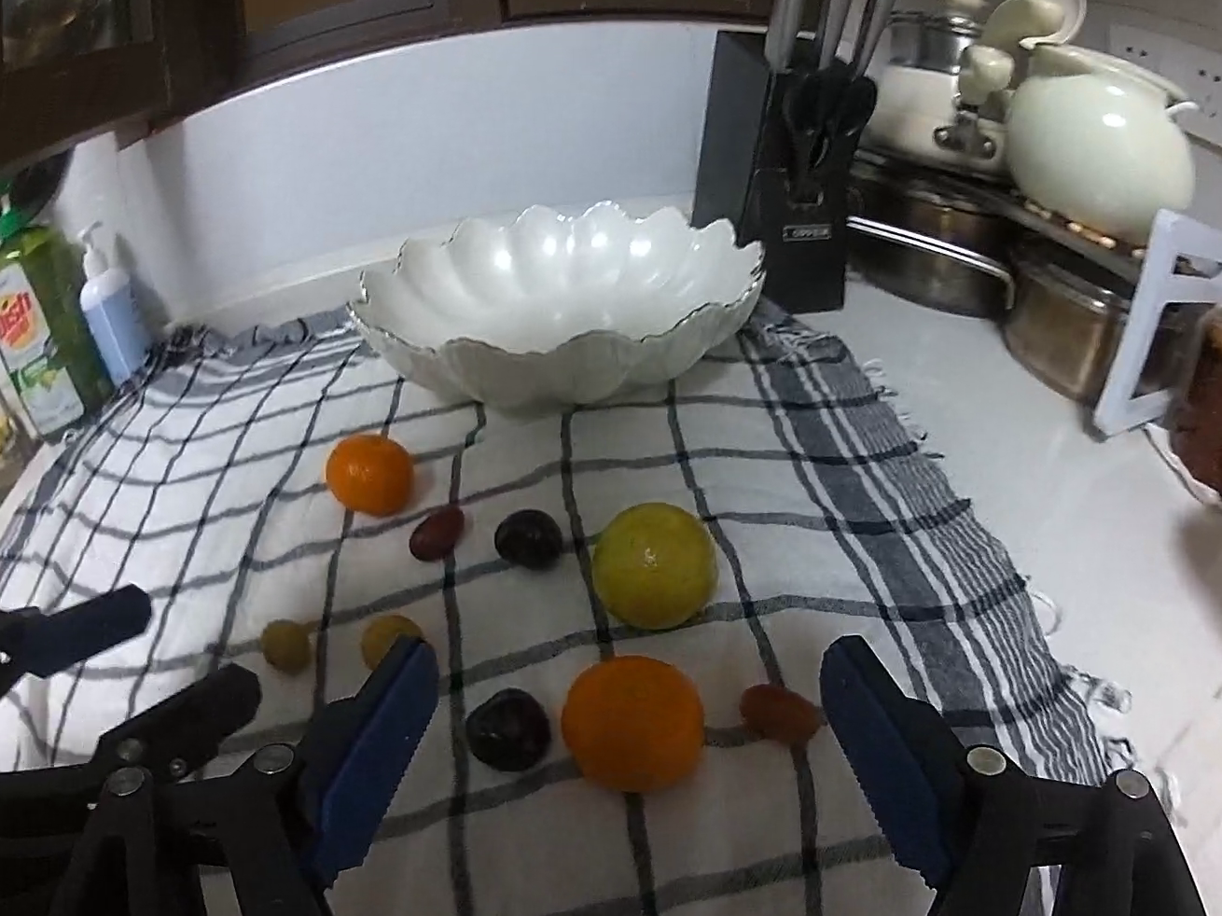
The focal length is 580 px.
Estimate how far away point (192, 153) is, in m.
0.364
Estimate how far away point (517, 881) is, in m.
0.146
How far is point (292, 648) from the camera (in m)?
0.199
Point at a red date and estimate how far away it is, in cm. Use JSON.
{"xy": [437, 534], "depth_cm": 25.2}
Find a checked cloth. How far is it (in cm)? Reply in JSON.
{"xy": [817, 491], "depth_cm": 28.0}
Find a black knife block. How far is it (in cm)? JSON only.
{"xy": [777, 163], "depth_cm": 36.9}
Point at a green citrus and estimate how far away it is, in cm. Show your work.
Pixel: (655, 565)
Edges: (646, 502), (662, 629)
Apparent size = √((662 − 646)² + (629 − 502)²) = 128 px
True size ≈ 4.8 cm
Distance = focal length × true size / apparent size = 580 × 4.8 / 128 = 21.8 cm
